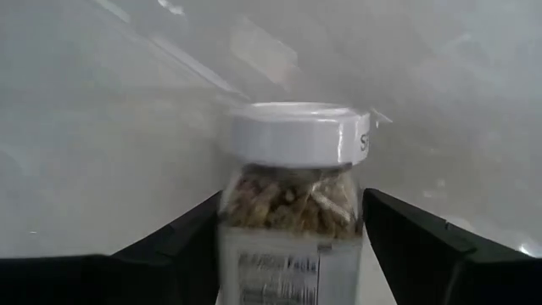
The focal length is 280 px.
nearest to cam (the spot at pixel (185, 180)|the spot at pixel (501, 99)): The spot at pixel (501, 99)
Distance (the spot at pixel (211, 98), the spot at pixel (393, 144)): 0.076 m
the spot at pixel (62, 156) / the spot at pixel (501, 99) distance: 0.193 m
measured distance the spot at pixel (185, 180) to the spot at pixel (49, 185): 0.077 m
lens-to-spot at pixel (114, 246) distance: 0.145 m
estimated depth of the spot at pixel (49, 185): 0.143 m
